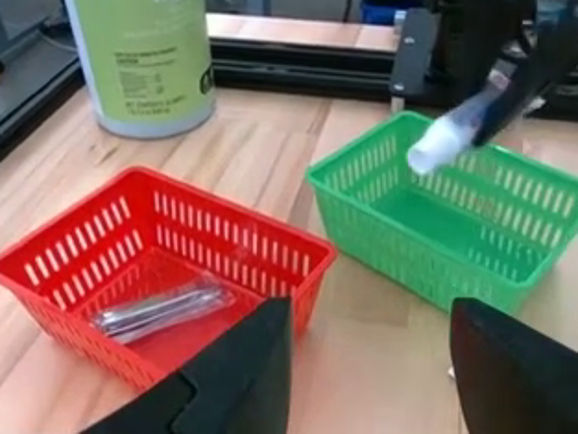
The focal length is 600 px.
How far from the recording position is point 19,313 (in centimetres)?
36.7

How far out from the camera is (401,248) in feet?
1.112

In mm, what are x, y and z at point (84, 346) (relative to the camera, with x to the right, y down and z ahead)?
(-106, 67, 313)

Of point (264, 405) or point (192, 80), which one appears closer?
point (264, 405)

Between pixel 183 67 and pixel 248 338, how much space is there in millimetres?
436

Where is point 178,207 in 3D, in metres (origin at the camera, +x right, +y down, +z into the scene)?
(-0.068, -0.006, 0.375)

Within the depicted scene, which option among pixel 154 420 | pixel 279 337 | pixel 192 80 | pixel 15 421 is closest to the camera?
pixel 154 420

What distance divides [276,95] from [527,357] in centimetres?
51.7

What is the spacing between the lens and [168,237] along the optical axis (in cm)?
39.1

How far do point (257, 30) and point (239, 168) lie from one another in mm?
265

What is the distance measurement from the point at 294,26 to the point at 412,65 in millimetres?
187

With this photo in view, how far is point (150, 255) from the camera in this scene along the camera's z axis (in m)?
0.396

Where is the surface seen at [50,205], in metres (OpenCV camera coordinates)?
(-0.176, -0.008, 0.451)

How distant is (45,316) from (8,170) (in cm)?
22.2

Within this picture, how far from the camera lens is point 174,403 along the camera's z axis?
6.8cm

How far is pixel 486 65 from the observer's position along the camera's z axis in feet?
0.965

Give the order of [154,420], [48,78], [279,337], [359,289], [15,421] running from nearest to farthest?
[154,420] → [279,337] → [15,421] → [359,289] → [48,78]

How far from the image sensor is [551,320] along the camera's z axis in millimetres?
346

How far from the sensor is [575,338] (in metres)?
0.334

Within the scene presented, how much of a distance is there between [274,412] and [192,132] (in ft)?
1.504

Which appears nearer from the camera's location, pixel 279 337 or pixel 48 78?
pixel 279 337

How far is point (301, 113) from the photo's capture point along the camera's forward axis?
21.45 inches

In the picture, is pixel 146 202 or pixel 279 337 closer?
pixel 279 337
